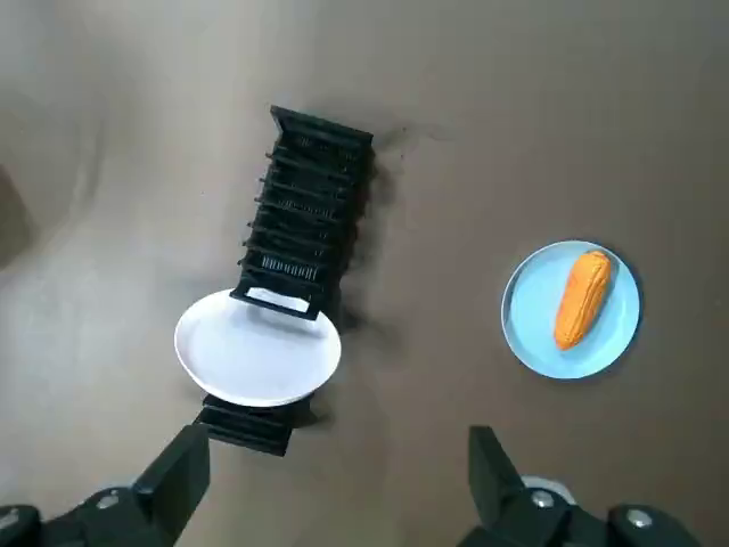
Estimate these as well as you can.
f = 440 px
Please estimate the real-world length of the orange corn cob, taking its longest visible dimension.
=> 5.2 inches
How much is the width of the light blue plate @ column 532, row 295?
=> 7.2 inches
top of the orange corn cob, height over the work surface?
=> 1.7 inches
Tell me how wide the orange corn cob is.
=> 1.8 inches
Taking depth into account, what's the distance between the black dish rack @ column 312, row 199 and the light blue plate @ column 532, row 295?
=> 12.4 inches
